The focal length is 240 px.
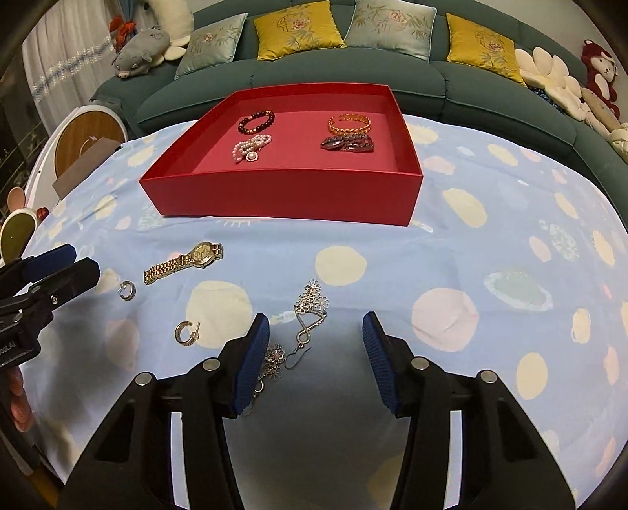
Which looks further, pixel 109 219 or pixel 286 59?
pixel 286 59

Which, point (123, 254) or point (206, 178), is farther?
point (123, 254)

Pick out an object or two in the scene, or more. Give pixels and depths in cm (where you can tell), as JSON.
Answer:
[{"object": "hoop earring", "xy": [128, 291]}, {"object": "gold watch", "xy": [183, 262], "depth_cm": 17.6}, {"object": "red tray", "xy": [275, 196], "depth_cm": 17.2}]

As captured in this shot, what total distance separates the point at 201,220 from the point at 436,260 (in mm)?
194

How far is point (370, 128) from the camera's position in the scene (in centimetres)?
27.4

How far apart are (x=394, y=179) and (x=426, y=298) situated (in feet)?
0.258

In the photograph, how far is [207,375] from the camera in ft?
0.227

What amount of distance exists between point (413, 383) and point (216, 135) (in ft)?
1.134

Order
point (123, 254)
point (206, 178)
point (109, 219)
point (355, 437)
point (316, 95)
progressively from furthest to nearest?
point (316, 95), point (109, 219), point (123, 254), point (206, 178), point (355, 437)

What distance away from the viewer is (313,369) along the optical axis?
0.124 metres

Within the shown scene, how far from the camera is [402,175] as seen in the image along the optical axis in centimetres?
13.9

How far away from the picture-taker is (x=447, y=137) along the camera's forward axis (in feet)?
0.851

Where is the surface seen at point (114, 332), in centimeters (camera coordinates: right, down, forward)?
(-16.6, 6.5, 14.1)

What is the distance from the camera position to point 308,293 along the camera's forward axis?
0.152 metres

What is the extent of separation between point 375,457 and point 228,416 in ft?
0.280

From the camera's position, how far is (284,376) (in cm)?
12.3

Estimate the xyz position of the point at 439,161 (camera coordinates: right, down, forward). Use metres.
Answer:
(0.137, -0.103, 0.226)

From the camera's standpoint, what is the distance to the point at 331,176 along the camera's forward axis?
0.150 m
